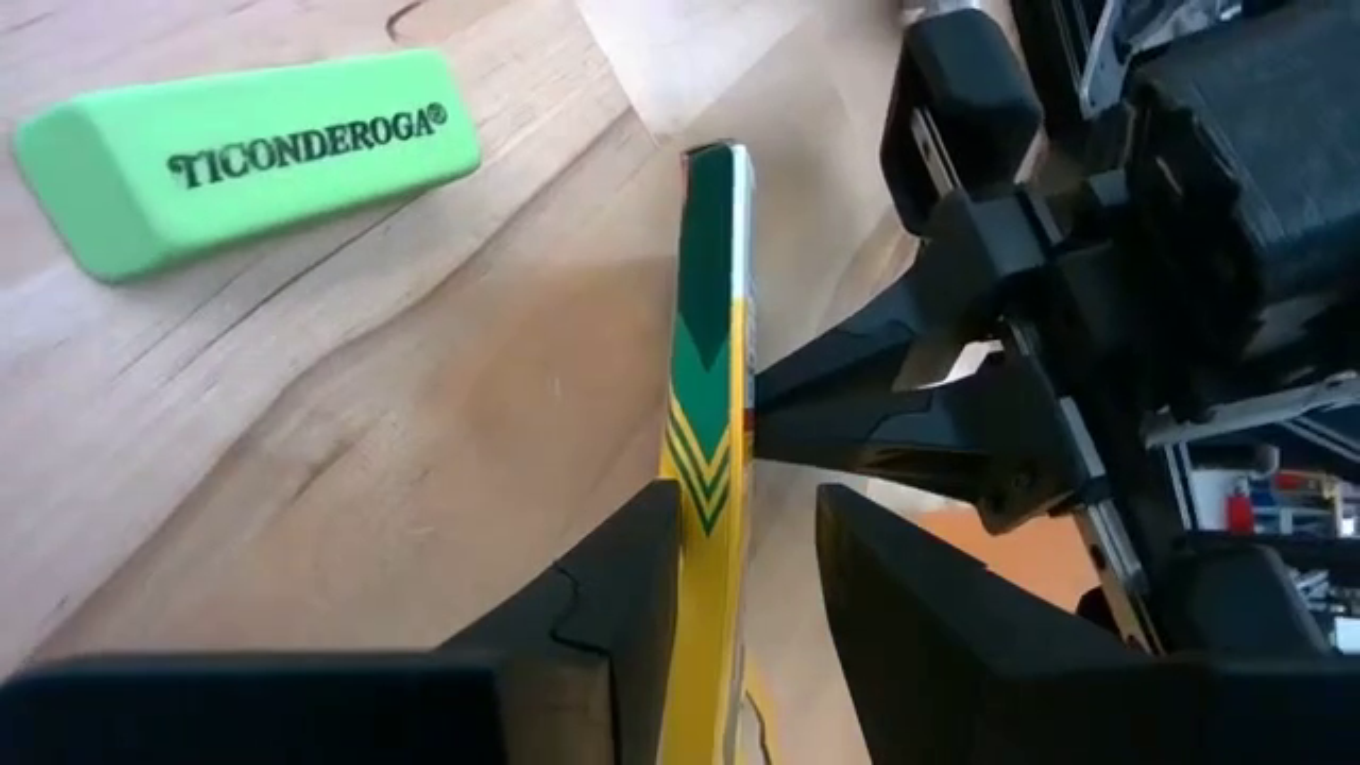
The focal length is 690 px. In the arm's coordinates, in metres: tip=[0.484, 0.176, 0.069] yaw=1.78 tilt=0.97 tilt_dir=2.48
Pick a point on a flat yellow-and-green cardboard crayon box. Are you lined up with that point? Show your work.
Flat yellow-and-green cardboard crayon box: at (712, 404)
Going straight down, the gripper lands at: (734, 509)
Gap right in the picture ≈ -0.004 m
Gap up in the picture ≈ 0.016 m
Picture right, in the arm's axes = (cos(yaw), sin(yaw)) = (cos(1.78), sin(1.78)) = (-0.208, 0.978)
Picture up, in the arm's axes = (-sin(yaw), cos(yaw)) = (-0.978, -0.208)
Move = gap right × picture right + gap up × picture up = -0.004 × (-0.208, 0.978) + 0.016 × (-0.978, -0.208) = (-0.015, -0.007) m
New position = tip + move = (0.484, 0.176) + (-0.015, -0.007) = (0.469, 0.169) m
Distance to move = √((-0.015)² + (-0.007)²) = 0.017 m
Lined up (within 0.02 m)? 0.017 < 0.02, so yes
